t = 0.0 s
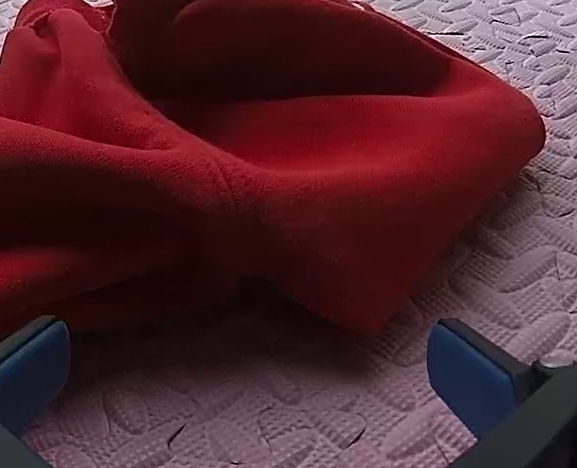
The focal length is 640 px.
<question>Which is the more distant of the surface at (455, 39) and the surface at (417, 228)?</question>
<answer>The surface at (455, 39).</answer>
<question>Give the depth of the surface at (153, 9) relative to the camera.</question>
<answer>0.234 metres.</answer>
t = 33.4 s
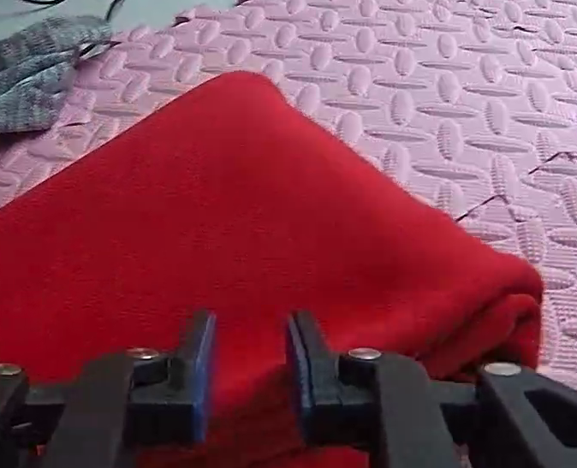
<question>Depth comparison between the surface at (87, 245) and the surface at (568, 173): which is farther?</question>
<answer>The surface at (568, 173).</answer>
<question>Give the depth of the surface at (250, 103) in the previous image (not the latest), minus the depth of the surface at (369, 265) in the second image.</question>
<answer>0.069 metres.</answer>
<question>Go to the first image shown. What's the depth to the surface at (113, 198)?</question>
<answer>0.188 metres.</answer>
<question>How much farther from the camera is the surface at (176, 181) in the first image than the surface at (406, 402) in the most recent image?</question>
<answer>0.105 metres.</answer>
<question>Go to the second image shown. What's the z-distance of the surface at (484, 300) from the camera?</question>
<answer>0.177 metres.</answer>
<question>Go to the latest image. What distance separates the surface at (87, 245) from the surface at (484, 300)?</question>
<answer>0.128 metres.</answer>
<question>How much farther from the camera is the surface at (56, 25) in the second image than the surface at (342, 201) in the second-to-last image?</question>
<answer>0.169 metres.</answer>
